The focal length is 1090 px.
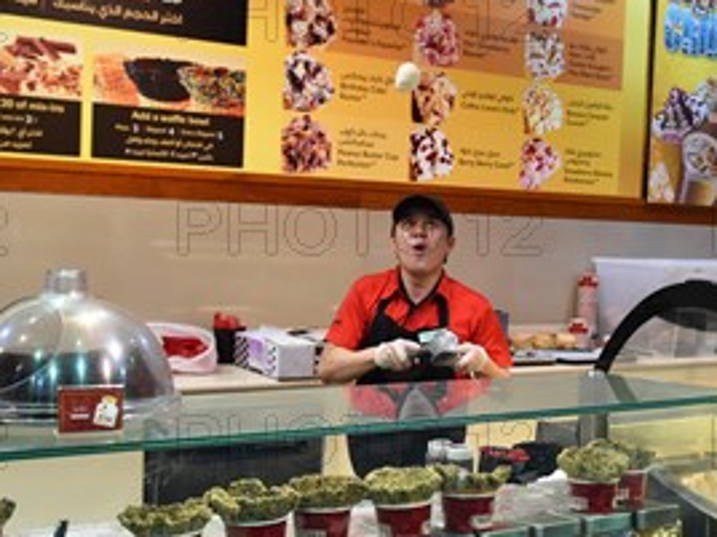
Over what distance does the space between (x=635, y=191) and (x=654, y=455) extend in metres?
3.77

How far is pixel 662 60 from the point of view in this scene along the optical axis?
5.81 meters

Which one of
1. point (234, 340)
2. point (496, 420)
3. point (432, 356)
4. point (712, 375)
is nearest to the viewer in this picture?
point (496, 420)

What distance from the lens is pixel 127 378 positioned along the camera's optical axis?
6.06 ft

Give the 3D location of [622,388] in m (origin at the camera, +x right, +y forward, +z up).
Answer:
(0.56, 2.25, -0.25)

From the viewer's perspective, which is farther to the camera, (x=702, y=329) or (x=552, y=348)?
(x=552, y=348)

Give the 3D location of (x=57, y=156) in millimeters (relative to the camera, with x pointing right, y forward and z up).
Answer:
(-1138, 4243, 425)

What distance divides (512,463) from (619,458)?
22 cm

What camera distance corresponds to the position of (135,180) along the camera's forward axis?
4398mm

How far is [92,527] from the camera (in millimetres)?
1914

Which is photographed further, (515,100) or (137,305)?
(515,100)

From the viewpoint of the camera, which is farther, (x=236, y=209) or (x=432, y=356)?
(x=236, y=209)

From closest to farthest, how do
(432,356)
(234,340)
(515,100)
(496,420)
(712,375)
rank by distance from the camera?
(496,420) < (712,375) < (432,356) < (234,340) < (515,100)

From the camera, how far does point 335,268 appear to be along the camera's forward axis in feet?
16.0

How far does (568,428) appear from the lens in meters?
2.23

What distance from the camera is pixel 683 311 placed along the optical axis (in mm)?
2537

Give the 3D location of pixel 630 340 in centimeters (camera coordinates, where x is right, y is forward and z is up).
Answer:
(68, 267, -18)

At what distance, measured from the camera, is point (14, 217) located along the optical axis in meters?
4.16

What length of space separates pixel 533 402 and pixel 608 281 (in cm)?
348

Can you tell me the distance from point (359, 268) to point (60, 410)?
3.31 m

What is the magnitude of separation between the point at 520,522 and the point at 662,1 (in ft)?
14.6

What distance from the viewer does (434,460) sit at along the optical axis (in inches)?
82.1

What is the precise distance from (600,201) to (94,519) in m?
4.17
